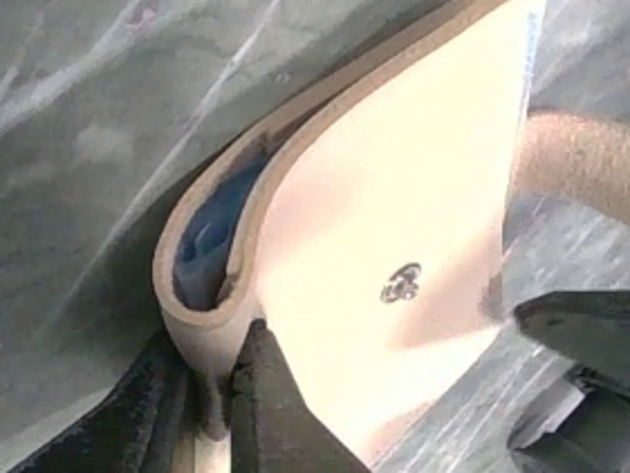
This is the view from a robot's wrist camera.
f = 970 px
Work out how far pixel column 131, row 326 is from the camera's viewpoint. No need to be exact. around 14 centimeters
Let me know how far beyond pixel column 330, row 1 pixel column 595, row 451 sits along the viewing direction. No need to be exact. around 25 centimeters
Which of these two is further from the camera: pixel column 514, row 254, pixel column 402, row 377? pixel column 514, row 254
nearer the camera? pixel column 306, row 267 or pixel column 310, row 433 pixel column 310, row 433
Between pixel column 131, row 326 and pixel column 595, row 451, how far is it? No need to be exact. around 27 centimeters
